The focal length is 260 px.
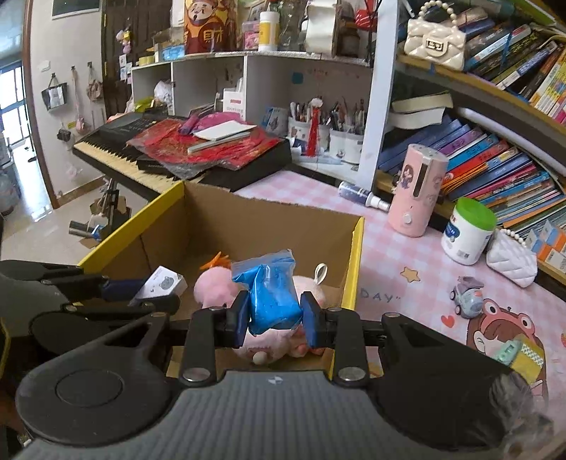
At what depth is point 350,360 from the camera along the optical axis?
0.062m

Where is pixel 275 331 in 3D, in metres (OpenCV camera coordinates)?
(0.002, 0.089, 0.233)

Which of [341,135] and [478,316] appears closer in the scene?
[478,316]

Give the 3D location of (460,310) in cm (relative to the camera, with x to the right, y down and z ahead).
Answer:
(27.9, 11.2, 30.9)

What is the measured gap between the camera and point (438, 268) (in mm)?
396

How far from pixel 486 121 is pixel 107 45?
2.566 metres

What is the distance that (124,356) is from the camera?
2.23 inches

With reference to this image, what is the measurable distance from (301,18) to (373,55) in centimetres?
32.2

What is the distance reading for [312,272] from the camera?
1.140 feet

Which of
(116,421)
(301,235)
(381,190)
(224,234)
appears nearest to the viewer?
(116,421)

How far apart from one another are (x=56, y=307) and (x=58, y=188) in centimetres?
255.7

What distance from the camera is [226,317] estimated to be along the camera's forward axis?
0.328 feet

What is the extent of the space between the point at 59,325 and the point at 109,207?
52.38 inches

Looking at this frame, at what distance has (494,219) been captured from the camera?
357mm

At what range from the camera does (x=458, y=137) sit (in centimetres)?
45.1

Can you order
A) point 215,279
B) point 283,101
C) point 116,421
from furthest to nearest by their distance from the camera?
point 283,101 > point 215,279 > point 116,421

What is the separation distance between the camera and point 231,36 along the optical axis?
69.6cm

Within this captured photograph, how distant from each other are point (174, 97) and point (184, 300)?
92.2 centimetres

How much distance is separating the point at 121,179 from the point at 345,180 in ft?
2.009

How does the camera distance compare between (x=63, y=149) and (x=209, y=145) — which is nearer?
(x=209, y=145)

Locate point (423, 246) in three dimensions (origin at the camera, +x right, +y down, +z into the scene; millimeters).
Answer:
(286, 22, 444)

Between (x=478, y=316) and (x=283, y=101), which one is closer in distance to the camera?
(x=478, y=316)

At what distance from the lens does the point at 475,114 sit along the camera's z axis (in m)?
0.372
